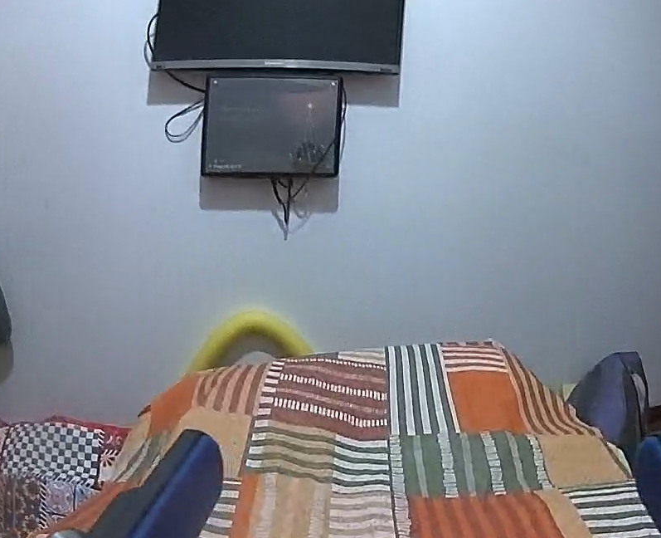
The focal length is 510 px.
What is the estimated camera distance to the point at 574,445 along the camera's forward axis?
0.678m

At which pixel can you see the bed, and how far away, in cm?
(472, 486), 61.4 cm

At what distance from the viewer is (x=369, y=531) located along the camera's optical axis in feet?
1.723

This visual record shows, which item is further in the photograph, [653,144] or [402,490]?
[653,144]

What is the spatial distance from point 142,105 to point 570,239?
1460 mm

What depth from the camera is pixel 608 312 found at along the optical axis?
167.7 cm

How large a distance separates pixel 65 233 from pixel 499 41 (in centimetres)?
149.9

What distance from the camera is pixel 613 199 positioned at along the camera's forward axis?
1598 mm

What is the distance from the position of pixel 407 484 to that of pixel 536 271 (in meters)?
1.187

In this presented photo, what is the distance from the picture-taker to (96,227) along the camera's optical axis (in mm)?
1468

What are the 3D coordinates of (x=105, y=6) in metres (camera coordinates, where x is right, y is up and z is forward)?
(-0.743, 0.809, 1.343)

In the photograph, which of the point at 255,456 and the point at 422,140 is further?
the point at 422,140

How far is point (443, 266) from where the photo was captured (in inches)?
62.52

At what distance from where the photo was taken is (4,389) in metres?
1.523

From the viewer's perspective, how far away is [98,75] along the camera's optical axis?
1.383m

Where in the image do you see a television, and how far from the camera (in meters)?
[281,4], 1.334 meters

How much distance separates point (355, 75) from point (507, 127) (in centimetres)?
51.3

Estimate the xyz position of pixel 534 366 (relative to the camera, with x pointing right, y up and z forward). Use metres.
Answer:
(0.717, -0.347, 1.686)

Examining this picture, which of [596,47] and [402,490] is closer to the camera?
[402,490]
